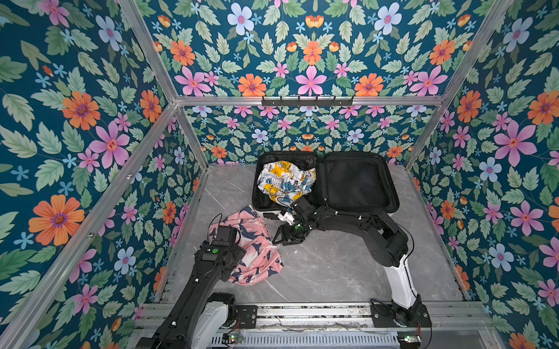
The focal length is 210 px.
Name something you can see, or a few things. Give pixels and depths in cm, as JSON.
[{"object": "aluminium base rail", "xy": [445, 315], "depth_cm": 76.4}]
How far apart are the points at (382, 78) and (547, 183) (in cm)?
62.5
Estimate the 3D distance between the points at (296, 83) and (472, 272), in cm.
102.3
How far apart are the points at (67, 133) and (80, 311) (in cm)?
45.9
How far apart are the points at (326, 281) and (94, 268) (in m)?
0.738
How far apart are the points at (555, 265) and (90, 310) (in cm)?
126.0
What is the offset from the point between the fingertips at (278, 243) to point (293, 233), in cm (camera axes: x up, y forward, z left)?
5.6, -6.2, -6.3
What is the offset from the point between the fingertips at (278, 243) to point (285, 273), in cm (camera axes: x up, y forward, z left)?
-11.0, -3.6, -3.2
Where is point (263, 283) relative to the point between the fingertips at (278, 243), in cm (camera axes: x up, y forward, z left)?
-12.8, -7.7, 5.1
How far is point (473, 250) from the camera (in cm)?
82.7
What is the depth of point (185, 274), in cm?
84.6
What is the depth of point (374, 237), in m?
0.540
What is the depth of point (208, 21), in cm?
73.1
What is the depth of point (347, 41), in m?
0.779
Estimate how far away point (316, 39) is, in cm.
77.3
